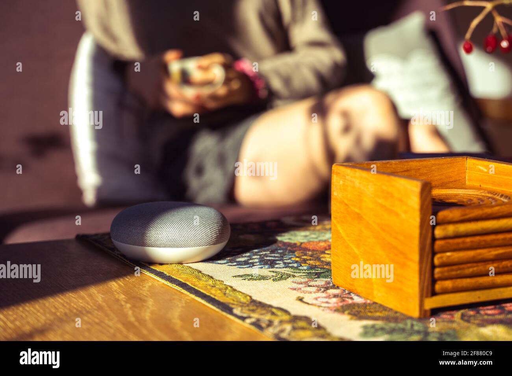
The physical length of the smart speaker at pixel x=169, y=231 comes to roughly 0.11 metres.
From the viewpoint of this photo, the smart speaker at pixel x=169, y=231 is 0.81 metres away.
